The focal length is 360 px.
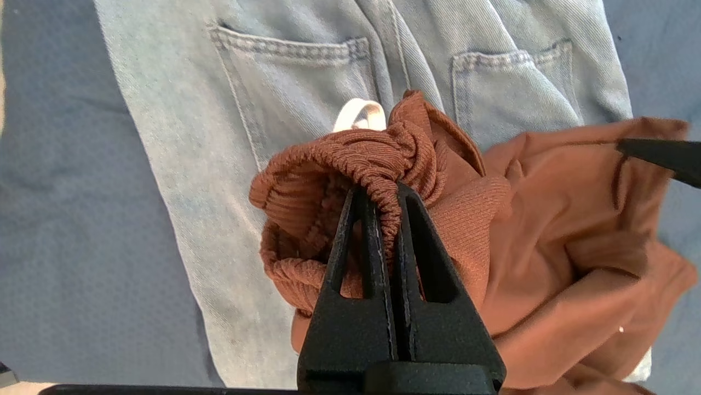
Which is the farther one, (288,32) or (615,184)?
(615,184)

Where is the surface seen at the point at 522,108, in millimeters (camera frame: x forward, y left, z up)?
(315, -152, 84)

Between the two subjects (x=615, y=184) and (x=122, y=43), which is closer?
(x=122, y=43)

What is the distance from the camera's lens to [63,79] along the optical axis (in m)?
0.253

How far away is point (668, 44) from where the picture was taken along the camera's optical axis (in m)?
0.355

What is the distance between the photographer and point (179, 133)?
25.5cm

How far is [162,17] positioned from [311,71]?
108mm

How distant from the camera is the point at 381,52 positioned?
0.262 m

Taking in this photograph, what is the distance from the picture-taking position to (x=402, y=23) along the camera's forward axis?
0.261m

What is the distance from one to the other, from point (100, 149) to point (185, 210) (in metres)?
0.076

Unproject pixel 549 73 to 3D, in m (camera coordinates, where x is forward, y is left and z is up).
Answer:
(0.320, -0.179, 0.116)

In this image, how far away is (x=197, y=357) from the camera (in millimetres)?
309

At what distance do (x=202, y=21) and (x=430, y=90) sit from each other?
0.171m

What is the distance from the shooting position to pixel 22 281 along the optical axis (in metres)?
0.274

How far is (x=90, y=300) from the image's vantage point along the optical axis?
279 millimetres

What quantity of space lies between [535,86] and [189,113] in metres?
0.284

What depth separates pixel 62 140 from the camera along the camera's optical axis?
0.260m

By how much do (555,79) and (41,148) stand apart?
0.427 metres

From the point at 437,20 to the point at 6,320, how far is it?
41.2 centimetres

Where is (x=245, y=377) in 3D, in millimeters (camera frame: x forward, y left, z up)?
(314, 94, -155)
